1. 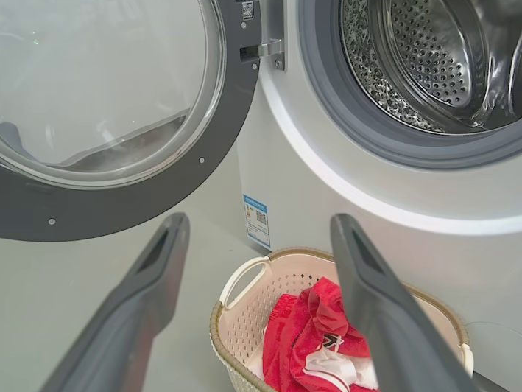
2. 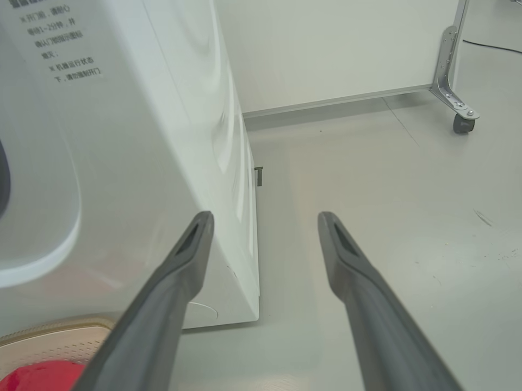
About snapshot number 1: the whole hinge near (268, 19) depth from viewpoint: 477 mm
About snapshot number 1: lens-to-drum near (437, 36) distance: 704 mm
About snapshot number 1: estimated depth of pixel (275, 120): 555 mm
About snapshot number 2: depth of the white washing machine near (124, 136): 177 mm
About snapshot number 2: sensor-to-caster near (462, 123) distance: 700 mm
